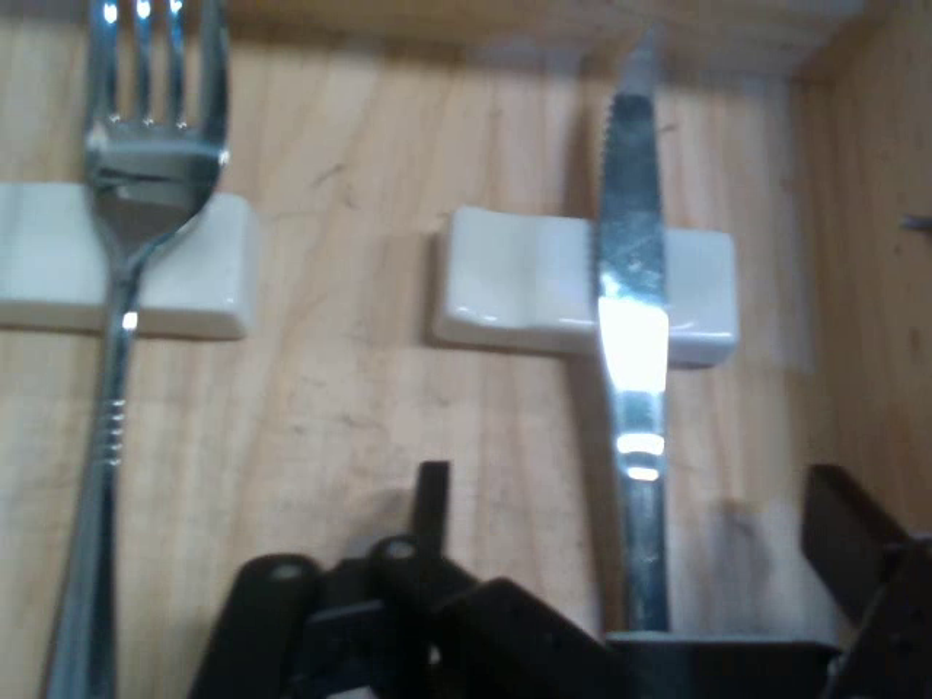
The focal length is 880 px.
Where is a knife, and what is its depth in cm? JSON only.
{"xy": [629, 232], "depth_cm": 22.0}
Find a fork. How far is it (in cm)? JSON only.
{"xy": [150, 171], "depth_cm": 20.5}
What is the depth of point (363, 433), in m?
0.216
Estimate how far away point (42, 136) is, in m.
0.231
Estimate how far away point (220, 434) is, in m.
0.211
